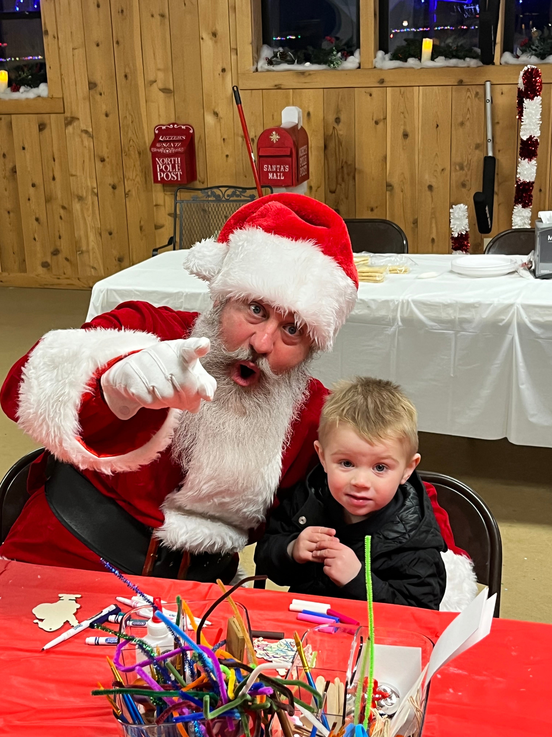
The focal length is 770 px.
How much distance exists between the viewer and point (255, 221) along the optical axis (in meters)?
1.55

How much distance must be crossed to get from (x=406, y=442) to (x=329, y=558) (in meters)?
0.26

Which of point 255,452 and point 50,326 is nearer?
point 255,452

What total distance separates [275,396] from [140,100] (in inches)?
178

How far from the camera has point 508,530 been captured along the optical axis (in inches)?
110

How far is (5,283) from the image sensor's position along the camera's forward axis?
20.5ft

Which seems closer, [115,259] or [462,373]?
[462,373]

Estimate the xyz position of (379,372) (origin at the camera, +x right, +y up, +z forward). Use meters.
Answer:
(0.39, -0.02, 2.87)

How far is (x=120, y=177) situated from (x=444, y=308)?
360cm

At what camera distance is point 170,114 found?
542 cm

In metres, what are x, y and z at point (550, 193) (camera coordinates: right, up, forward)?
(1.70, 1.09, 4.78)

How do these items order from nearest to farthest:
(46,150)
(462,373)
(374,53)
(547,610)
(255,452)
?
(255,452)
(547,610)
(462,373)
(374,53)
(46,150)

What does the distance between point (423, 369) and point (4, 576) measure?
186cm

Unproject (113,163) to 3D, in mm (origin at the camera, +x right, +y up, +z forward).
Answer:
(-1192, 1500, 5637)

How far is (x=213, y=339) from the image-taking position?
150 cm

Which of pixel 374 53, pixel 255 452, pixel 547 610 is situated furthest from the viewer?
pixel 374 53

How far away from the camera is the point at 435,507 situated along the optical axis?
1.46 meters

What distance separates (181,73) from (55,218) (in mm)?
1502

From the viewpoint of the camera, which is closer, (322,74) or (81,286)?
(322,74)

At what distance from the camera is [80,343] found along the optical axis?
125cm

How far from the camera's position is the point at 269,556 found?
4.71 ft

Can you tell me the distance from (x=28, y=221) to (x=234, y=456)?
506cm

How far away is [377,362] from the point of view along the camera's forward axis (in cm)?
285
